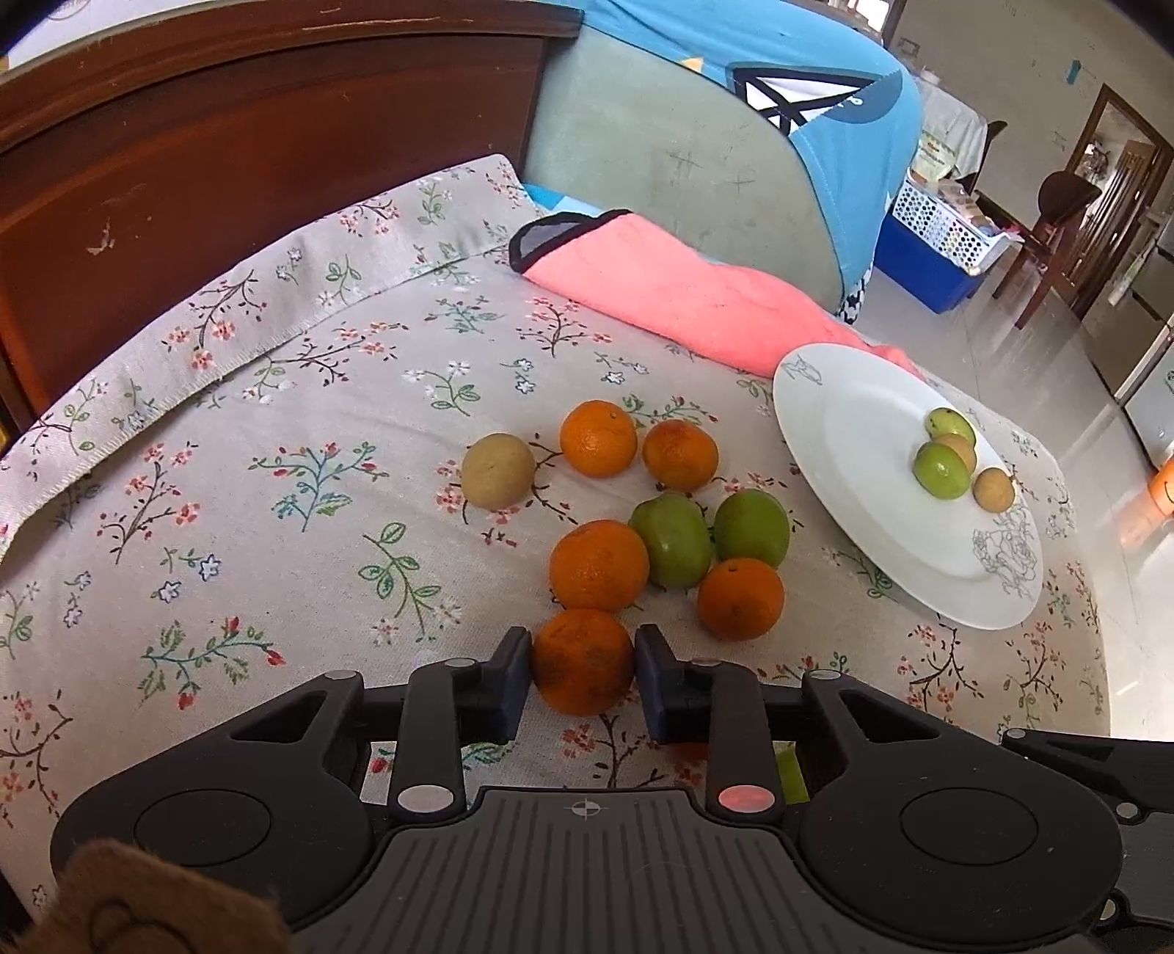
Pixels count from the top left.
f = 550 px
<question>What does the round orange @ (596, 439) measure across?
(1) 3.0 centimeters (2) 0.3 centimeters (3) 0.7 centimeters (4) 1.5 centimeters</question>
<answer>1</answer>
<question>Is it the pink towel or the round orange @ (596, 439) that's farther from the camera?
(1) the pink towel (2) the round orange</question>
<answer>1</answer>
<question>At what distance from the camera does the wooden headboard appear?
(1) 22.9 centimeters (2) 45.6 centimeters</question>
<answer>1</answer>
